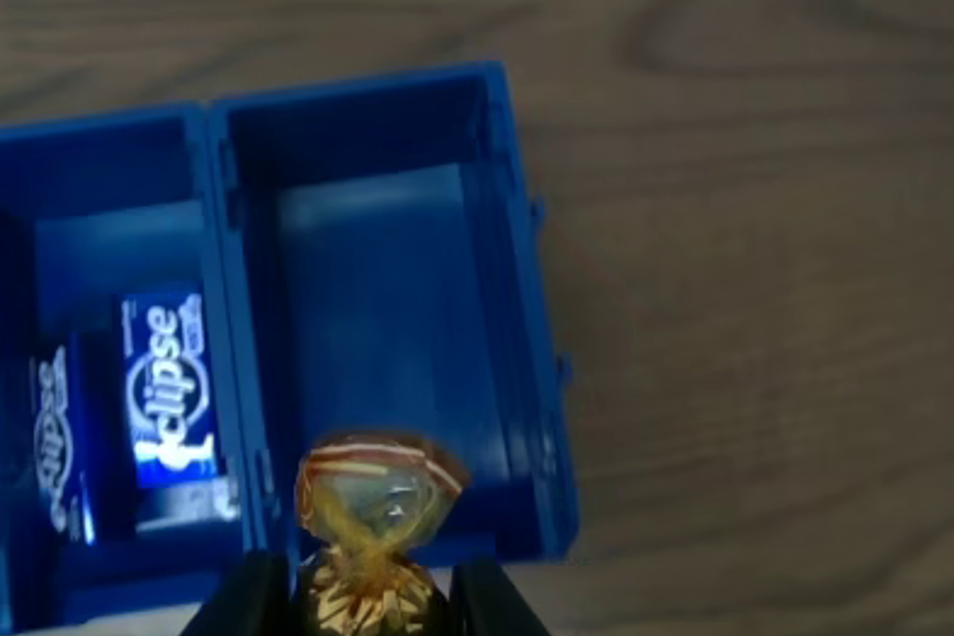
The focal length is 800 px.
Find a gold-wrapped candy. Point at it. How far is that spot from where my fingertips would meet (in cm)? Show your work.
Where the fingertips would meet: at (396, 555), depth ≈ 9.9 cm
Gold-wrapped candy: at (379, 484), depth ≈ 8.6 cm
Ahead = object depth - fingertip depth = 8.6 - 9.9 = -1.3 cm
Right of the fingertips ≈ -0.2 cm
Down from the fingertips ≈ -1.2 cm
Total distance = sqrt(ahead^2 + right^2 + down^2) = sqrt((-1.3)^2 + (-0.2)^2 + (-1.2)^2) = 1.8 cm
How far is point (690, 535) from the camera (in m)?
0.324
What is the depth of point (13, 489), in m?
0.284
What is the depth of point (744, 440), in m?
0.331
